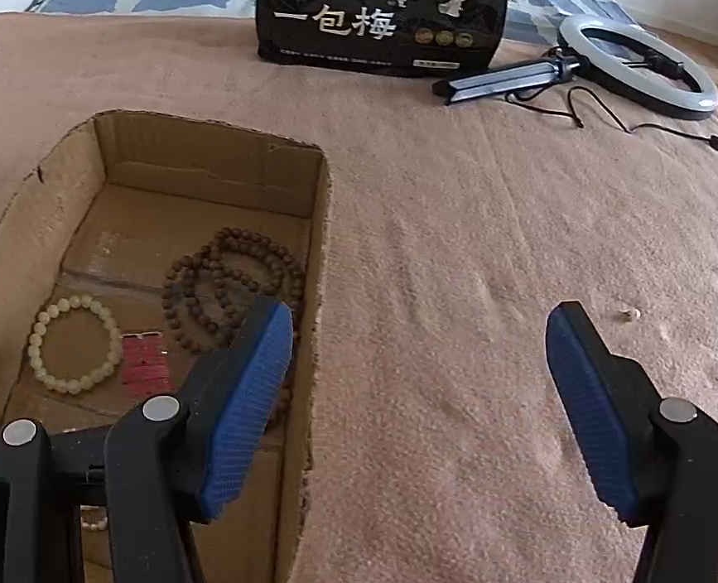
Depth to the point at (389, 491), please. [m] 0.247
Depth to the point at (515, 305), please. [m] 0.326
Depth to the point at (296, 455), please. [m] 0.212
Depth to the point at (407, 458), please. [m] 0.259
